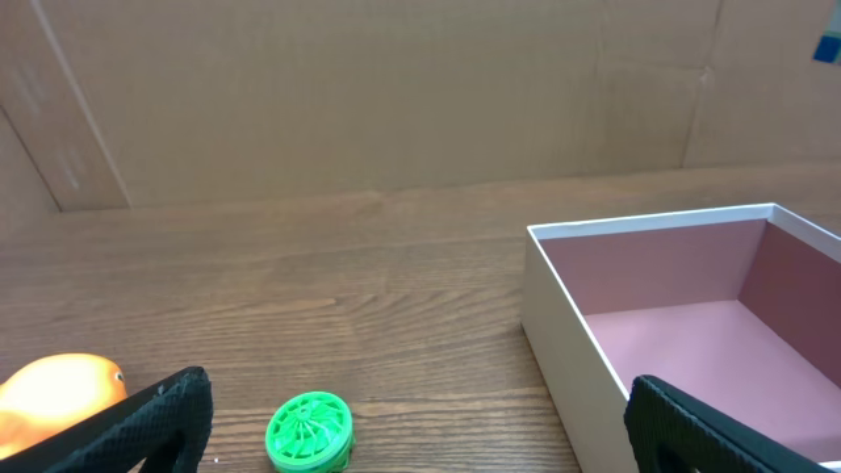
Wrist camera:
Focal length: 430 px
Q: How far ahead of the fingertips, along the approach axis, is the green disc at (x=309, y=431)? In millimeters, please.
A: Close to 102 mm.
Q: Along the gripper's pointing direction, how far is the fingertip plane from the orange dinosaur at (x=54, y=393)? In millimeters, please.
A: Approximately 118 mm.
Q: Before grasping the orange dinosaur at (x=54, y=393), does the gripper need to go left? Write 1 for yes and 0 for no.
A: 1
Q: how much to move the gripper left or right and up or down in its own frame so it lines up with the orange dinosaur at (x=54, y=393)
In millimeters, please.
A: You'd move 224 mm left and 126 mm down.
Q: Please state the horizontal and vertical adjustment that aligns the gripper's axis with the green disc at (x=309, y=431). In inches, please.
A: Go 2.6 in left and 5.4 in down.
